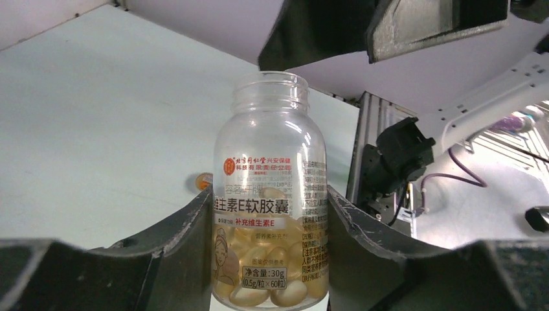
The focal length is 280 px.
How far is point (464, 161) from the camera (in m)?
0.69
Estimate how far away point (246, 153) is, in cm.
10.8
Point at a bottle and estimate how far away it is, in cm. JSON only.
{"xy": [269, 262], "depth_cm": 10.0}
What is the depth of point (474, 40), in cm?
60.6
